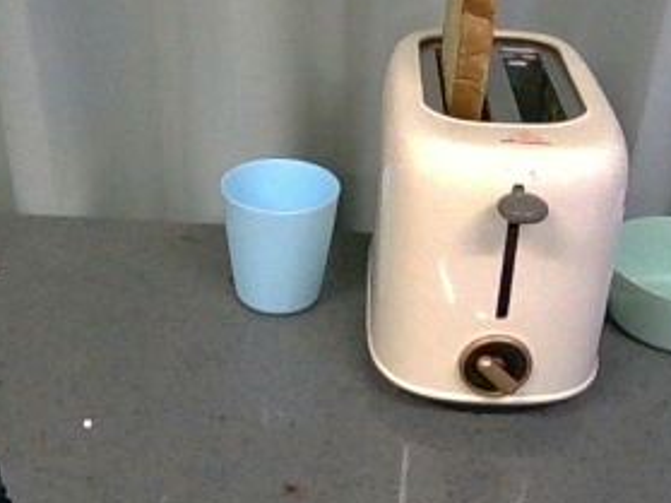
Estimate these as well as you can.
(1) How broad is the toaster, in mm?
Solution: 127 millimetres
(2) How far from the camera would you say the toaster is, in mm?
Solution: 481 millimetres
